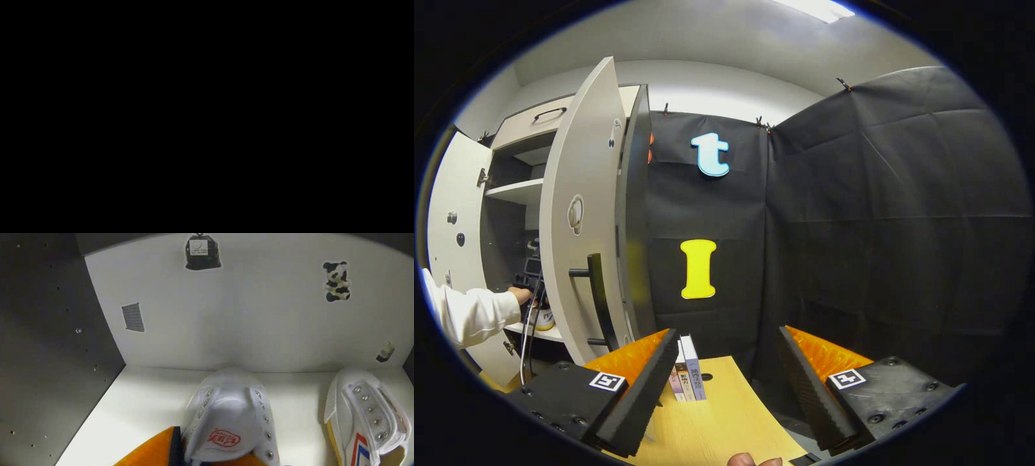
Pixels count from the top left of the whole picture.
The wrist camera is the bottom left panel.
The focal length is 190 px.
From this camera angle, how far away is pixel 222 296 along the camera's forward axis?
17.6cm

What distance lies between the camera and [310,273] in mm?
143

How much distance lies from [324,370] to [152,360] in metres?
0.245

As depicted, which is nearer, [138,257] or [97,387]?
[138,257]

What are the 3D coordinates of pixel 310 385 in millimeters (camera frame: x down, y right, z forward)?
(55, 137, 215)

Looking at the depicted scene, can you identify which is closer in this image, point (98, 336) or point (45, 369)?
point (45, 369)

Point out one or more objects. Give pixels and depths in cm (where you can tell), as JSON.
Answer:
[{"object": "white shelf", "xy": [141, 403], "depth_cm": 21.8}, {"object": "white shoe", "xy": [231, 414]}]

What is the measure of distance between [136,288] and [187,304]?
6.0 cm

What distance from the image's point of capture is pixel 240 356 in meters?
0.224

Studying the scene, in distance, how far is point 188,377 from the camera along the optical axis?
0.820 feet

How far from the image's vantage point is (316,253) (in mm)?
128

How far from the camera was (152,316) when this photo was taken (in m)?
0.204

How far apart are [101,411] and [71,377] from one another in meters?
0.068

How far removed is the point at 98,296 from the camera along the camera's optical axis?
7.74 inches

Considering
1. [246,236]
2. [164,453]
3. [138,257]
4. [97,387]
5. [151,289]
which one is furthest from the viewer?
[97,387]

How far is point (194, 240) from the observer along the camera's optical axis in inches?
5.52

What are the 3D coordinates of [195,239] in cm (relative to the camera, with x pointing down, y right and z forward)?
(-11.1, -0.7, 14.0)

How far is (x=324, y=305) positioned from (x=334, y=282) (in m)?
0.030
